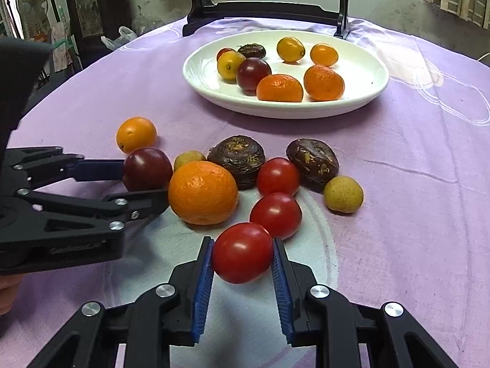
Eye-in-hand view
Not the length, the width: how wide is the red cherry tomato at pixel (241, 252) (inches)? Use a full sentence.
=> Width-wise, the red cherry tomato at pixel (241, 252) comes in at 1.0 inches.
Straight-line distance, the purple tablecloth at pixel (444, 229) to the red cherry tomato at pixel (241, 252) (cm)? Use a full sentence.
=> The red cherry tomato at pixel (241, 252) lies at a distance from the purple tablecloth at pixel (444, 229) of about 16.2 centimetres.
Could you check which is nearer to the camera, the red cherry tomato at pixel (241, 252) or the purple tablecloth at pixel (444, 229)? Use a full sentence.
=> In the comparison between the red cherry tomato at pixel (241, 252) and the purple tablecloth at pixel (444, 229), the closer to the camera is the red cherry tomato.
